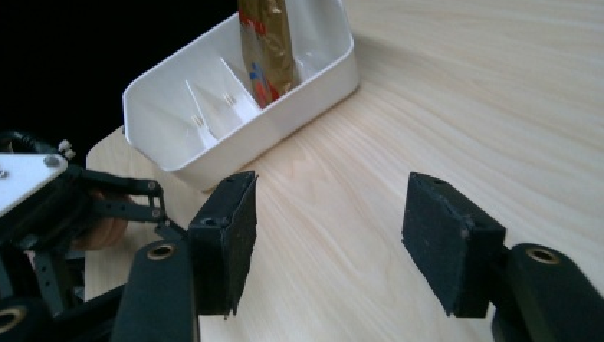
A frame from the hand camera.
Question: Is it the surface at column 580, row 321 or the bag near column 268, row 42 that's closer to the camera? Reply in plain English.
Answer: The surface at column 580, row 321, by the look of it.

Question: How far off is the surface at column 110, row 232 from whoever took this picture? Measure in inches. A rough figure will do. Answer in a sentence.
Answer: That's 10 inches.

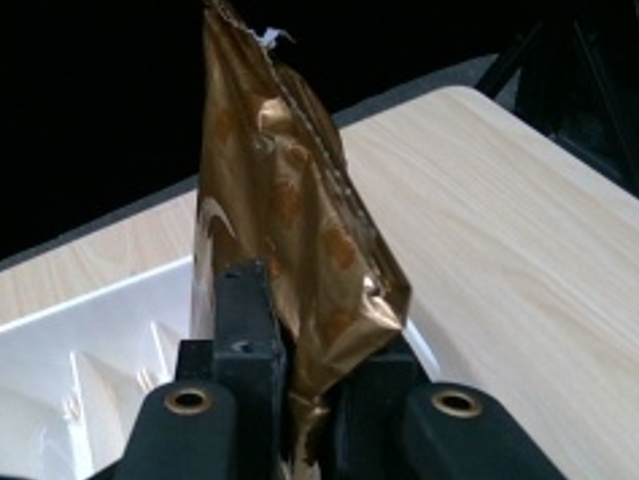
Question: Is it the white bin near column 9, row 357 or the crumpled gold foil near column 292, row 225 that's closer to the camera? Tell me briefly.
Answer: The crumpled gold foil, by the look of it.

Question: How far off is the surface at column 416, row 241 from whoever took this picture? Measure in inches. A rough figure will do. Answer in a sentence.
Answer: That's 17 inches.

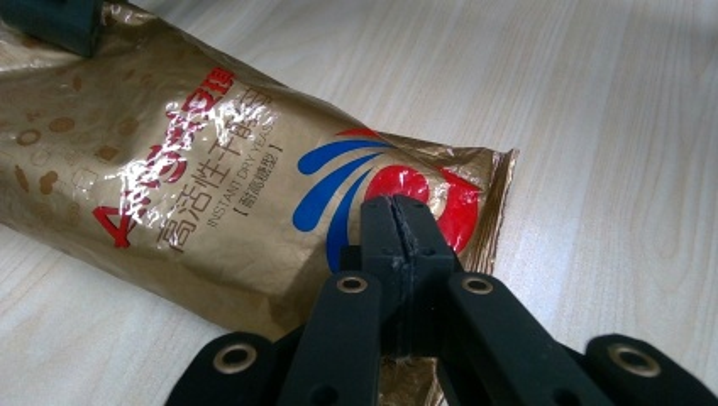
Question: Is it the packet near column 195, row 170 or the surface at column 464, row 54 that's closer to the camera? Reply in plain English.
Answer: The packet near column 195, row 170, by the look of it.

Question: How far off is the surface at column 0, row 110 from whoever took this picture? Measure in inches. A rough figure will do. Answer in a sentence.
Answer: That's 4 inches.

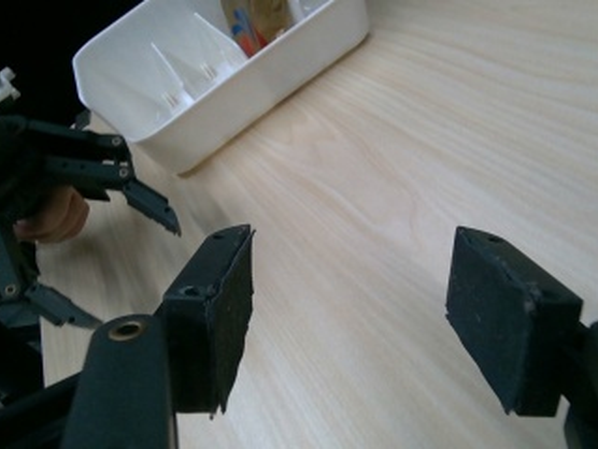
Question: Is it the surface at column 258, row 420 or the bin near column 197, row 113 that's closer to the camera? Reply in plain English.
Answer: The surface at column 258, row 420, by the look of it.

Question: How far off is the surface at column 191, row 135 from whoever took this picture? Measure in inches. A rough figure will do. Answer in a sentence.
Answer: That's 13 inches.

